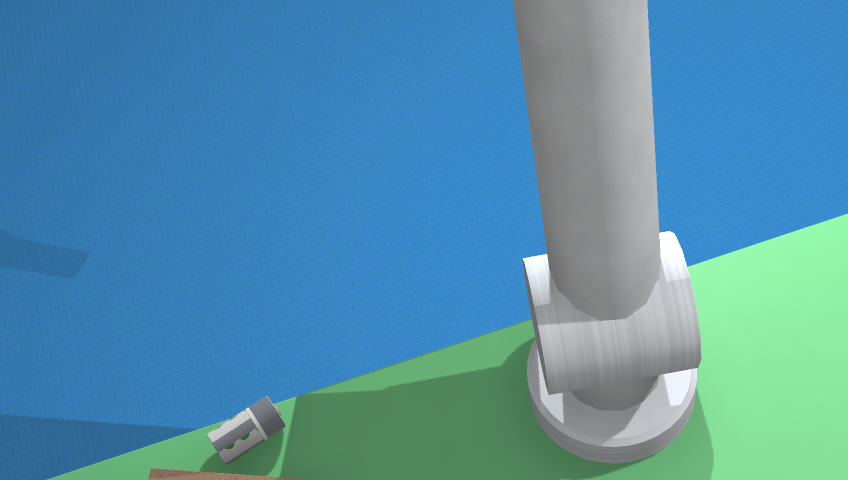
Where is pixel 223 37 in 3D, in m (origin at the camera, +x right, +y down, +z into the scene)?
(-0.319, -0.322, 2.025)

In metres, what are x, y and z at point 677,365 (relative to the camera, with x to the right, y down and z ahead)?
(0.156, 0.077, 0.784)

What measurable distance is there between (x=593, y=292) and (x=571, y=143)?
11.3cm

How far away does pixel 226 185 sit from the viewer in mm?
1859

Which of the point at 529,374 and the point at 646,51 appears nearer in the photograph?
the point at 646,51

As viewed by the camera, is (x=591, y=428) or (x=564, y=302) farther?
(x=591, y=428)

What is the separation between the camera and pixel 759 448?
2.811 ft

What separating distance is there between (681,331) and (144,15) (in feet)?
4.945

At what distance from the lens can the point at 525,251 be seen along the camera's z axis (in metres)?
1.725

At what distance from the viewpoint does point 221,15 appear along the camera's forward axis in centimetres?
205.3

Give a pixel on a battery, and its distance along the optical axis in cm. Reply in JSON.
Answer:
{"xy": [246, 430], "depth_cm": 89.0}

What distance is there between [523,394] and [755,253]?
0.204 meters

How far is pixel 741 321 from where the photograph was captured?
911mm

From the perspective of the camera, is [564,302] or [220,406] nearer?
[564,302]

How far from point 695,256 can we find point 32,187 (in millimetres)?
977

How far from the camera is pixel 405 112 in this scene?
1.888 meters

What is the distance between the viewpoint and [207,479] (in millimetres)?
859

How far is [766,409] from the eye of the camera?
0.871 metres
